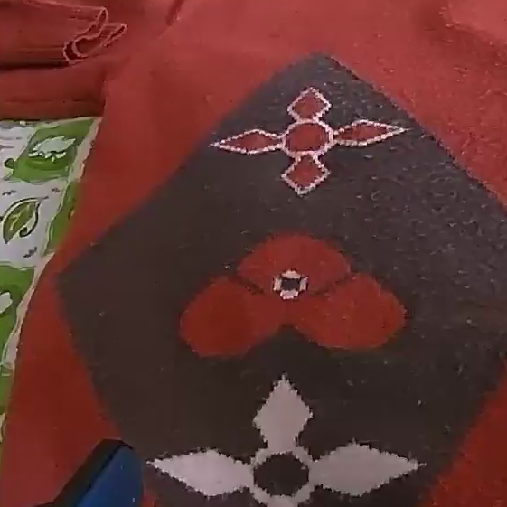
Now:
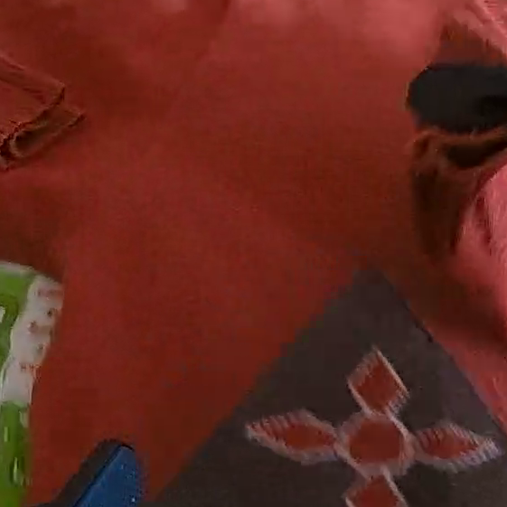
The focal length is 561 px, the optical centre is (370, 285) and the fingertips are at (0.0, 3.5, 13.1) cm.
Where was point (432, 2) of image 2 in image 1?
out of view
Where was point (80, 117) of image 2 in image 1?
[120, 29]
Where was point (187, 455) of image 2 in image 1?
[173, 169]
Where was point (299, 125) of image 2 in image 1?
out of view
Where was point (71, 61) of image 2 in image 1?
[109, 0]
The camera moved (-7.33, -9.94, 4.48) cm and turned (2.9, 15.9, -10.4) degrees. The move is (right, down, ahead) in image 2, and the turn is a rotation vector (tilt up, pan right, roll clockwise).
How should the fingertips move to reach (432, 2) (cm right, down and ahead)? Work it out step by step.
Same point in image 1: out of view, so can't triangulate
Depth by eye ≈ 29.7 cm
Right of the camera ≈ 3.6 cm
Down from the camera ≈ -16.6 cm
From the fingertips = (right, down, depth) − fingertips = (3.6, -16.6, 29.7) − (0.0, 3.5, 13.1) = (3.6, -20.1, 16.6) cm
Would closing now pinch that exact spot? no
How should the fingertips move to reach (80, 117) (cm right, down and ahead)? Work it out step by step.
Same point in image 1: (120, 29)
Lens distortion: too large to triangulate
Depth by eye ≈ 19.3 cm
Right of the camera ≈ -11.4 cm
Down from the camera ≈ -6.6 cm
From the fingertips = (right, down, depth) − fingertips = (-11.4, -6.6, 19.3) − (0.0, 3.5, 13.1) = (-11.4, -10.1, 6.2) cm
Would closing now pinch that exact spot? no
